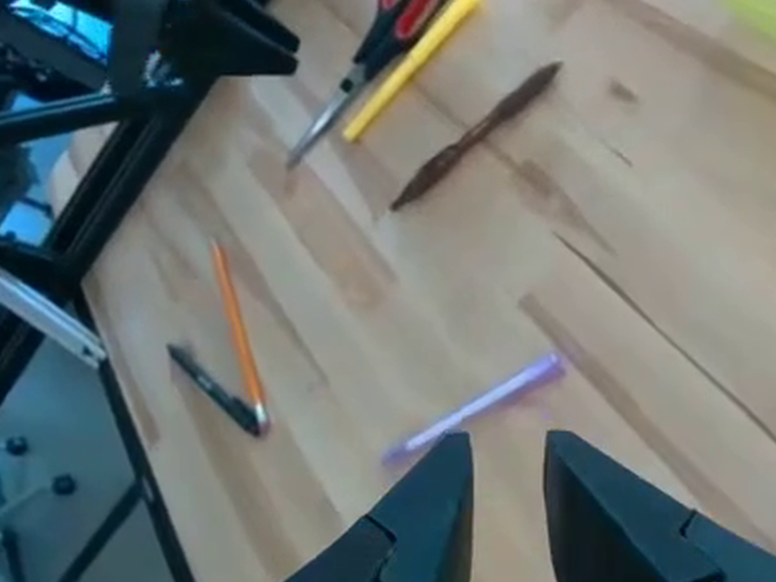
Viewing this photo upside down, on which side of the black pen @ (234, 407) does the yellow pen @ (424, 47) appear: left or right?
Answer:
left
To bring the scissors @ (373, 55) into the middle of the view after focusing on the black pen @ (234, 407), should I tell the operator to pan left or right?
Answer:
right
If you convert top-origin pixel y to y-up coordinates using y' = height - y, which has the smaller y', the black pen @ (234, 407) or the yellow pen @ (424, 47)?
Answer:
the black pen
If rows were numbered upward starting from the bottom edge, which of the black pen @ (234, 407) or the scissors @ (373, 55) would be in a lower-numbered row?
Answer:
the black pen
